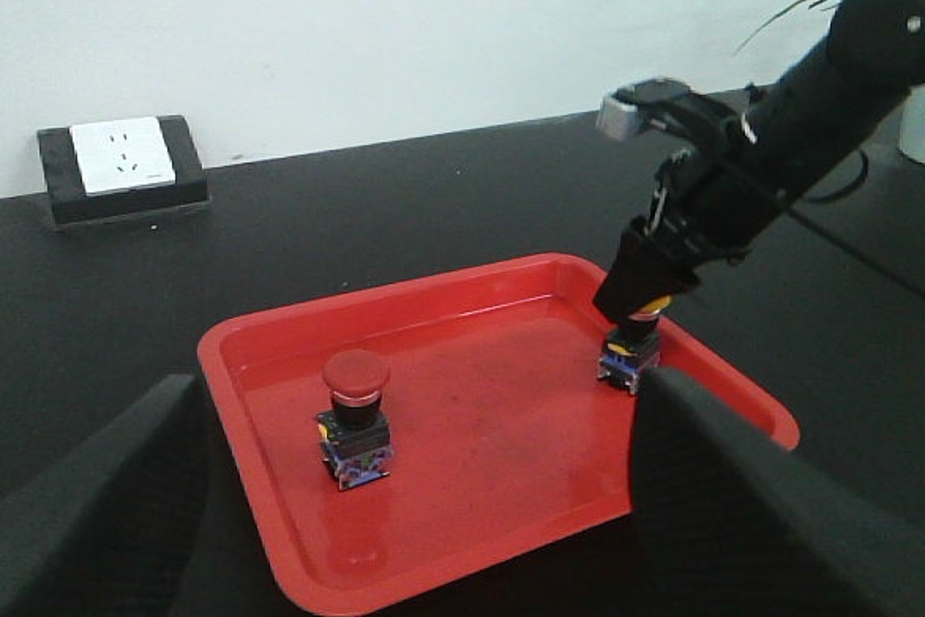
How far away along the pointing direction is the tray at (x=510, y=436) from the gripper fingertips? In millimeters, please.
320
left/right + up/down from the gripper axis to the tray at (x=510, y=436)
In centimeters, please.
5.9 to the right, then 23.9 down
